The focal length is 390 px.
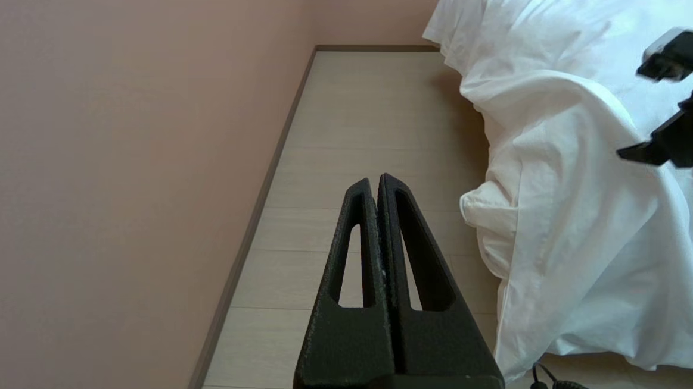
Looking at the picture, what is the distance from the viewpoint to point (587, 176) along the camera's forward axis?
1.790 ft

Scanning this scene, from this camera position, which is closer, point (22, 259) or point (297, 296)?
point (22, 259)

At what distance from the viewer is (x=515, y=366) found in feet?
1.96

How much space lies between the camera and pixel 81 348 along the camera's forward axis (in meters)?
0.43

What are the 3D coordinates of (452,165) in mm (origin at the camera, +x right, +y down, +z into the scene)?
(391, -106, 1448)

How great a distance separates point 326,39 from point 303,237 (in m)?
1.94

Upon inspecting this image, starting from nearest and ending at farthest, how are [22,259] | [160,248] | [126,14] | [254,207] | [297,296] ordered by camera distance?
1. [22,259]
2. [126,14]
3. [160,248]
4. [297,296]
5. [254,207]

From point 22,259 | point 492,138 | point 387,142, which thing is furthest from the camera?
point 387,142

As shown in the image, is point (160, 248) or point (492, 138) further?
point (492, 138)

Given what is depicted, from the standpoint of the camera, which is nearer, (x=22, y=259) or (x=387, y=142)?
(x=22, y=259)

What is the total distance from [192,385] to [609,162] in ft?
2.61

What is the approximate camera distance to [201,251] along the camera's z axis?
78.0cm

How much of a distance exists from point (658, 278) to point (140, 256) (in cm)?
73.7

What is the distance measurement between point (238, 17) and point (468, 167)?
2.980 feet

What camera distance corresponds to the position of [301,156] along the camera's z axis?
1507 mm

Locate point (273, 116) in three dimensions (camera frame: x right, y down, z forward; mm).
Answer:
(-264, -279, 1407)

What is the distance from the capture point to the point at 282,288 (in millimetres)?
967

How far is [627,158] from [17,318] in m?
0.70

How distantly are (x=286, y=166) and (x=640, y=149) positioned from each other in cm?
113.6

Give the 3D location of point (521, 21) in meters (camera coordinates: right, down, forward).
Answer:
(0.394, -0.392, 0.893)

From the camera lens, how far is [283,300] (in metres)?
0.94

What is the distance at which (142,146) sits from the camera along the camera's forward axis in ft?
1.85

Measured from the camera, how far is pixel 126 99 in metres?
0.53
